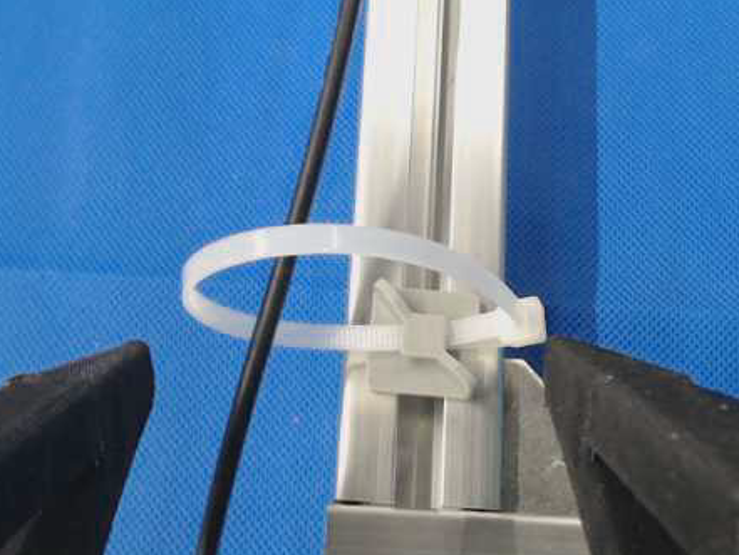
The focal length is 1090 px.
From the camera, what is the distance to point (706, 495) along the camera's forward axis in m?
0.096

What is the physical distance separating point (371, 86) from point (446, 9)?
1.00 inches

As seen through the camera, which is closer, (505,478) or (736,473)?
(736,473)

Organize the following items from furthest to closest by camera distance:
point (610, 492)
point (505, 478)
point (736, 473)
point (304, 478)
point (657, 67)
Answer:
1. point (657, 67)
2. point (304, 478)
3. point (505, 478)
4. point (610, 492)
5. point (736, 473)

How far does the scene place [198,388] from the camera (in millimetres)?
229

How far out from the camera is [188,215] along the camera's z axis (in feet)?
0.800

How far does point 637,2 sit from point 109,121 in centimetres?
12.6

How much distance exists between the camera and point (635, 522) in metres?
0.130

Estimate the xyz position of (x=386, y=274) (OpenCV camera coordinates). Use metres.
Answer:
(0.003, -0.001, 0.206)

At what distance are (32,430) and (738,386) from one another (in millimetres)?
160

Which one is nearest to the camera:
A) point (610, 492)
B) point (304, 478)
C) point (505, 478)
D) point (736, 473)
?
point (736, 473)

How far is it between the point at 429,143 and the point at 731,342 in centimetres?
7.6

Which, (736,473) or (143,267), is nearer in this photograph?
(736,473)

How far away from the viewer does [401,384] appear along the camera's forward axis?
0.195 meters

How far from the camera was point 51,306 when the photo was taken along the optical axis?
0.777ft

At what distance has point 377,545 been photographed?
0.189 metres

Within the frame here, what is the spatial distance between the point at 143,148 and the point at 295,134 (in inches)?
1.38

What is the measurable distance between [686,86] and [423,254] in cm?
11.7

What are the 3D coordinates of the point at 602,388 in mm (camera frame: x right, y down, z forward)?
(28, 13, 132)

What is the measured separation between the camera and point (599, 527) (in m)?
0.139

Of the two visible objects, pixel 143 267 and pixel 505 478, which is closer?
pixel 505 478

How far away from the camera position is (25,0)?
0.265 meters

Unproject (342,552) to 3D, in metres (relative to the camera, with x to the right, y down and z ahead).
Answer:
(-0.005, 0.048, 0.190)
